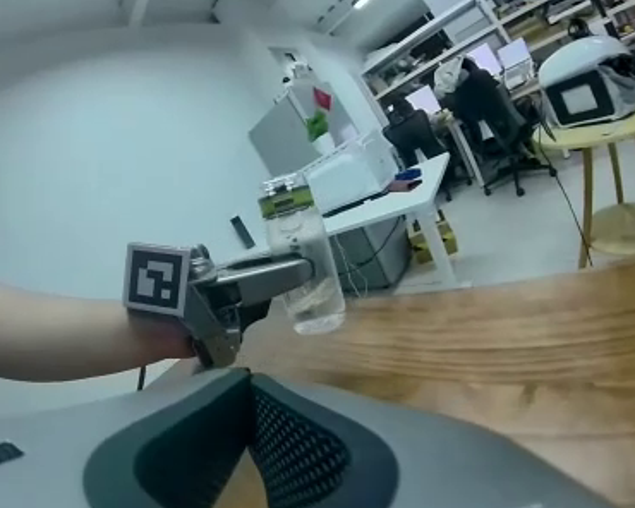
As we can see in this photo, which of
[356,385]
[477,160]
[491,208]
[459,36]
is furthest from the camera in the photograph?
[459,36]

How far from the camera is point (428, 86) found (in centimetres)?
278.2

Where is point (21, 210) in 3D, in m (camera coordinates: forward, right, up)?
(0.760, -1.457, 0.216)

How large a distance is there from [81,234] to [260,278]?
1373mm

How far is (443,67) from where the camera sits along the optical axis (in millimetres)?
1734

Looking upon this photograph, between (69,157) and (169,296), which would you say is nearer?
(169,296)

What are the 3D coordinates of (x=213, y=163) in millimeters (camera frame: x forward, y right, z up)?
(1588, -682, 615)

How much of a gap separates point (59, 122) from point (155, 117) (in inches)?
23.92

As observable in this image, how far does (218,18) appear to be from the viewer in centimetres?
185.8

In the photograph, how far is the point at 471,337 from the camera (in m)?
0.310

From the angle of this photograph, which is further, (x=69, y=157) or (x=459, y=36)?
(x=459, y=36)

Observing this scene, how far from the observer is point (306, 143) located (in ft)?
5.337

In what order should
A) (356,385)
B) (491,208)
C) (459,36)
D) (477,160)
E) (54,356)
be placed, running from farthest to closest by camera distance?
(459,36), (477,160), (491,208), (356,385), (54,356)

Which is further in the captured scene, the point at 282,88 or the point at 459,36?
the point at 459,36

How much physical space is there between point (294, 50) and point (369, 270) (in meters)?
2.271

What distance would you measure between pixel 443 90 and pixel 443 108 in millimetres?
1187

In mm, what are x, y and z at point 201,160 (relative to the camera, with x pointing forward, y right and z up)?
(1531, -747, 627)

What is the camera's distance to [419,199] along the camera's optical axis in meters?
0.798

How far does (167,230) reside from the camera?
1.322 metres

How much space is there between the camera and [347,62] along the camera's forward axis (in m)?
3.433

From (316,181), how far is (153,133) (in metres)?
1.102

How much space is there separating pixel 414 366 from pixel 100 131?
178.8cm

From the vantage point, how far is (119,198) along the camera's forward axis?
1.142 meters
